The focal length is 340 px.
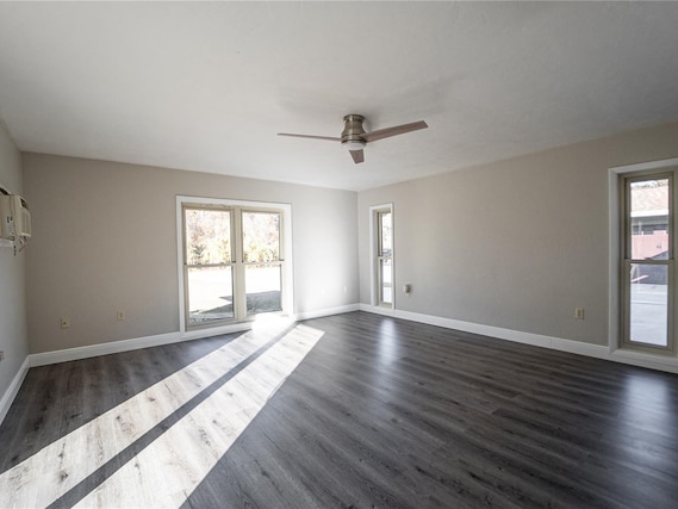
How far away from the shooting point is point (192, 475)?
2020 mm

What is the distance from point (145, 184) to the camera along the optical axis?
4.72m

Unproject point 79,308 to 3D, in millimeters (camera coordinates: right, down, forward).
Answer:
(-3218, 664, 4275)

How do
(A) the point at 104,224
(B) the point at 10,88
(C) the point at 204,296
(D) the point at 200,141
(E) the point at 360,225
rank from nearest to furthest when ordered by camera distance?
(B) the point at 10,88, (D) the point at 200,141, (A) the point at 104,224, (C) the point at 204,296, (E) the point at 360,225

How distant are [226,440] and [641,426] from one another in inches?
116

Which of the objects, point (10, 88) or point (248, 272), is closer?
point (10, 88)

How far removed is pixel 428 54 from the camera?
7.00 feet

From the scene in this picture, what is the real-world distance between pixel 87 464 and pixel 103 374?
6.00 feet

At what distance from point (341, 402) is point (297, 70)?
2595 millimetres

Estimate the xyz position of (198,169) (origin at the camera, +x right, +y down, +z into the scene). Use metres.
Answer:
(-2.06, -1.24, 5.04)

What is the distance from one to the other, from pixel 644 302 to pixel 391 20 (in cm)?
400

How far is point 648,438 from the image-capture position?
7.51ft

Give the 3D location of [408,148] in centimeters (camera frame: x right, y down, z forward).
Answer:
(82, -126, 406)

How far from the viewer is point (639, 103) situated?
288 cm

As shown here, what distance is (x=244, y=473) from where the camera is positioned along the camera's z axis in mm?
2027

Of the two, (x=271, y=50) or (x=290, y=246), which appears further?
(x=290, y=246)

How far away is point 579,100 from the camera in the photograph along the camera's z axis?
111 inches

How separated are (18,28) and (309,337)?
421 centimetres

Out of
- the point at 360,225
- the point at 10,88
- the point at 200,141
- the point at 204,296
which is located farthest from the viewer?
the point at 360,225

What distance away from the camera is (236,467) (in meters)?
2.08

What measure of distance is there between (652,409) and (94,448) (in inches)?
162

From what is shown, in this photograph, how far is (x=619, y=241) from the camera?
3.80 meters
